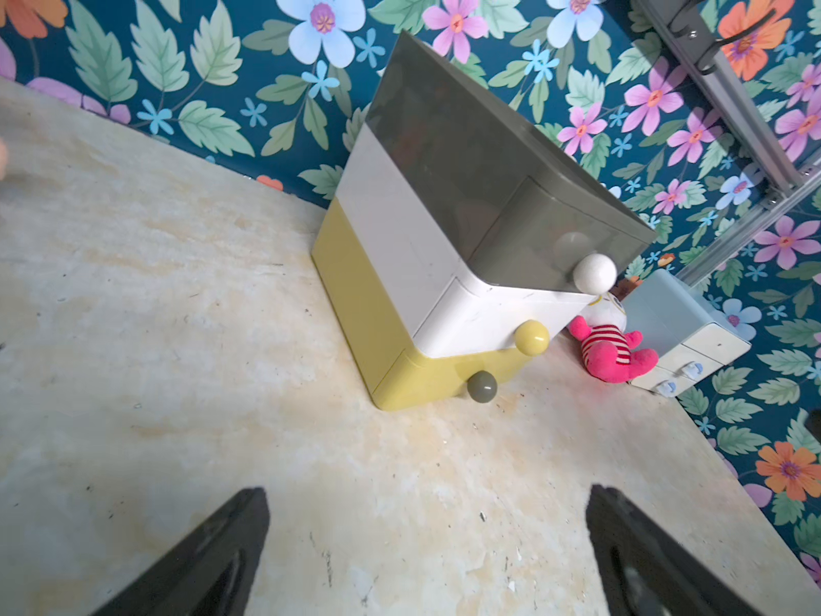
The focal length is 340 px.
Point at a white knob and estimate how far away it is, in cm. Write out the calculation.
Pixel: (595, 272)
Edge pixels: (580, 260), (609, 289)
Span in the image = √((609 - 580)² + (289 - 260)²) = 41 px
Actual span ≈ 3.0 cm
Distance from the camera = focal length × actual span / span in the image = 340 × 3.0 / 41 = 24.9 cm
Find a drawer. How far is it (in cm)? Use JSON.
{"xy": [712, 341], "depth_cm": 57.8}
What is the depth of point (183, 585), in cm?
7.1
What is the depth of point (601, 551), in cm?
9.0
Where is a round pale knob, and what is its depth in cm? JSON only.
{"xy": [530, 332], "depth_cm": 29.5}
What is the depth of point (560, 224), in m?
0.211
